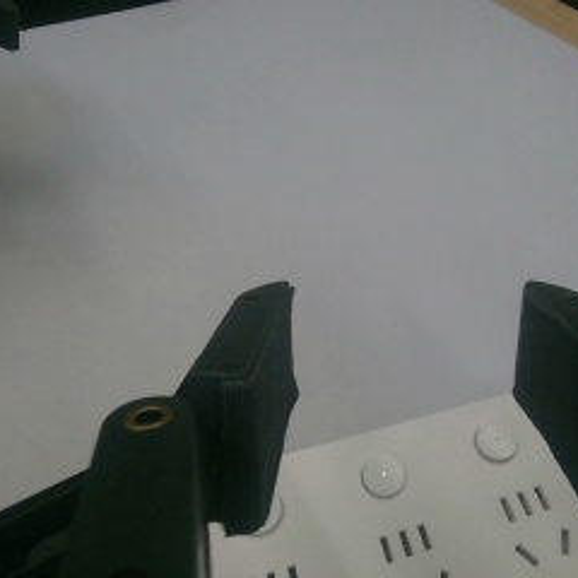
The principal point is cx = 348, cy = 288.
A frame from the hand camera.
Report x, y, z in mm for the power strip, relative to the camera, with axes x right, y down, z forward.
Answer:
(27, 70, 173)
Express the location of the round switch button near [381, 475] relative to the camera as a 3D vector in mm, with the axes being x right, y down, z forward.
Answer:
(11, 63, 176)
